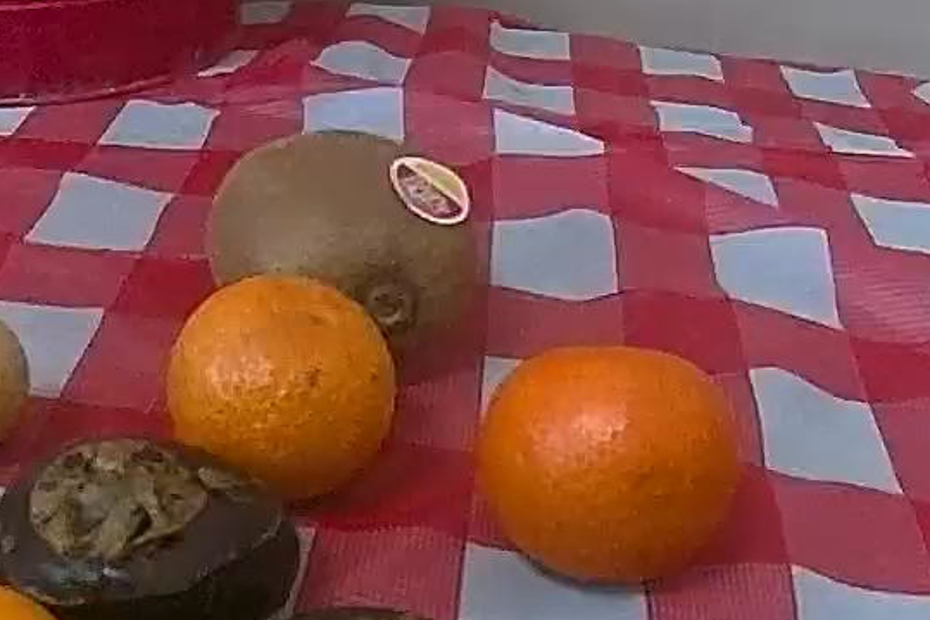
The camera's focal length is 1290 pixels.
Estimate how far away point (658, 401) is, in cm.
19.1
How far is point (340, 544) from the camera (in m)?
0.21
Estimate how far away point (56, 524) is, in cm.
17.1
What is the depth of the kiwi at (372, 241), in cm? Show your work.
Real span ≈ 5.5 cm
Edges: (226, 178), (480, 288)
Apparent span = √((480 − 226)² + (288 − 178)²) = 277 px
Depth = focal length × real span ÷ apparent span = 1290 × 5.5 ÷ 277 = 25.6 cm
